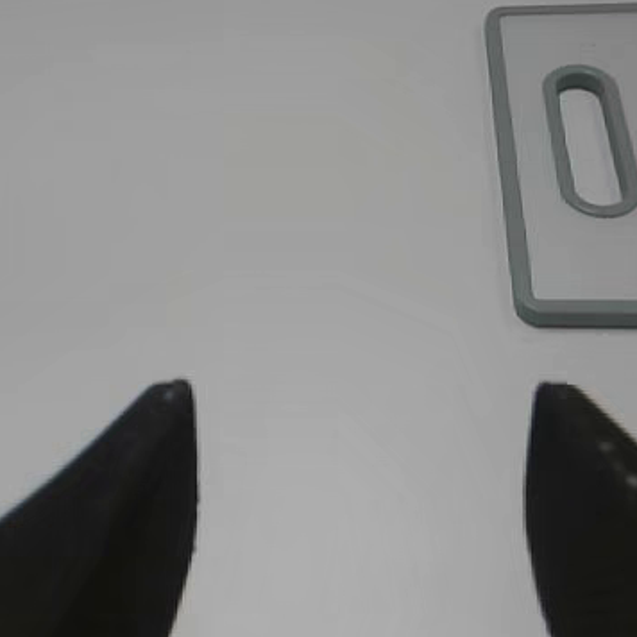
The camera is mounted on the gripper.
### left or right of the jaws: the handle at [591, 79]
right

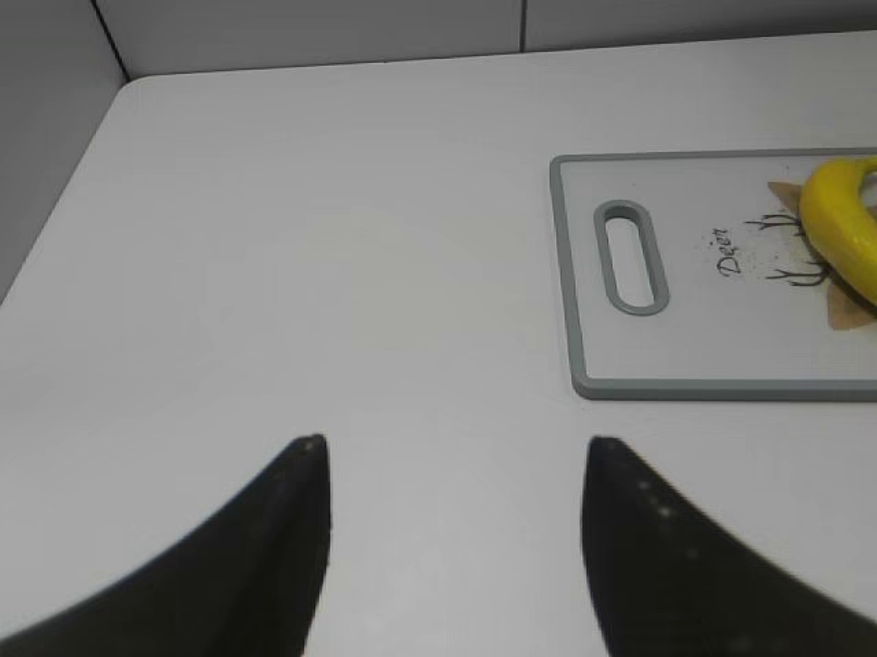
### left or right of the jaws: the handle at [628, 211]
right

